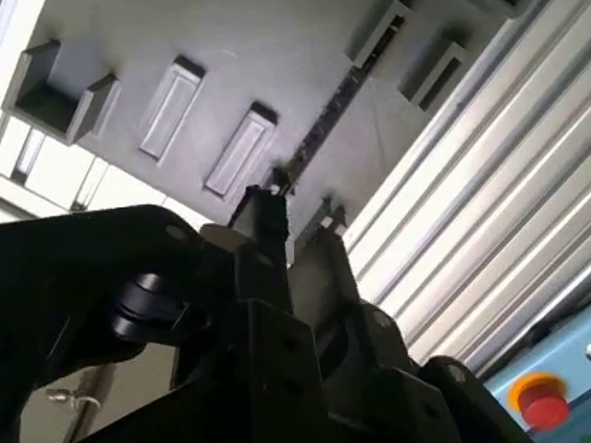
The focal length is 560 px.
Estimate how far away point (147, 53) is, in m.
0.299
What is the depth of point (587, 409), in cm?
38.2
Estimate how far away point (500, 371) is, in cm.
37.7
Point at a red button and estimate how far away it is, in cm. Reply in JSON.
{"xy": [544, 406], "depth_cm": 35.4}
